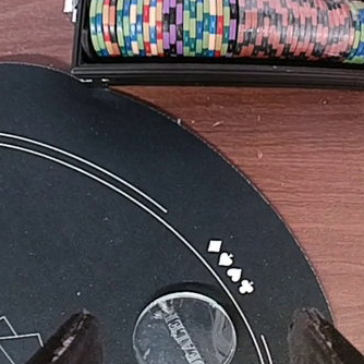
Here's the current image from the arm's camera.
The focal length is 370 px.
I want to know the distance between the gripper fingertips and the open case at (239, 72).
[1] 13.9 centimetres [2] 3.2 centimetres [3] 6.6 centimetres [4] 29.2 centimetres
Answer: 1
